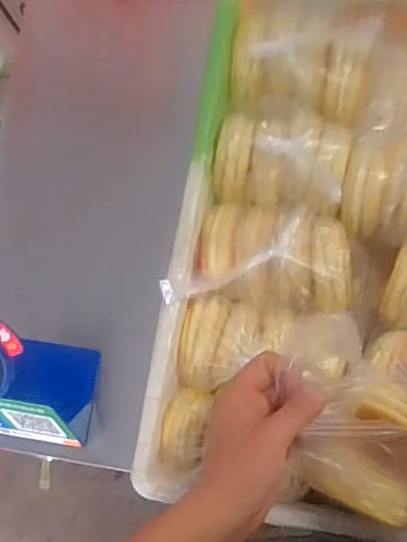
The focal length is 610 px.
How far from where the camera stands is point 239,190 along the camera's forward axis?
0.681 metres

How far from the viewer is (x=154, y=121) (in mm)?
1210

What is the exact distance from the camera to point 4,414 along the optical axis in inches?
26.79

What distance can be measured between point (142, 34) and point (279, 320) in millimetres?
693

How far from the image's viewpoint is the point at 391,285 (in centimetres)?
61.8

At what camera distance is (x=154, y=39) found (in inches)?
44.59

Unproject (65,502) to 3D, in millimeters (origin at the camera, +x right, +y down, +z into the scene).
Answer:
(-360, 610, 1540)

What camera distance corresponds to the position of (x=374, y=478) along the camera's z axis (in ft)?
1.548

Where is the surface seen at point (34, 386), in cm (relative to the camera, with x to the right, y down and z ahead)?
(-19.1, 13.5, 69.5)

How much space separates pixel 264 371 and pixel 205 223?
0.254 meters

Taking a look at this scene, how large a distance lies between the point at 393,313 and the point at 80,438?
15.37 inches

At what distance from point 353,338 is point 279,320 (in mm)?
159

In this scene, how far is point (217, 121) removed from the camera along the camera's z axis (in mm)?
680

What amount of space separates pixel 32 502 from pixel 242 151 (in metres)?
1.216

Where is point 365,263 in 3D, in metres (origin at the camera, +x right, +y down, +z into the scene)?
(0.192, -0.005, 0.723)

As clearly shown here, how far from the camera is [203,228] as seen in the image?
66.8 cm

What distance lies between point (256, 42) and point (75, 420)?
0.464 m

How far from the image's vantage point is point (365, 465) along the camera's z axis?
0.476m
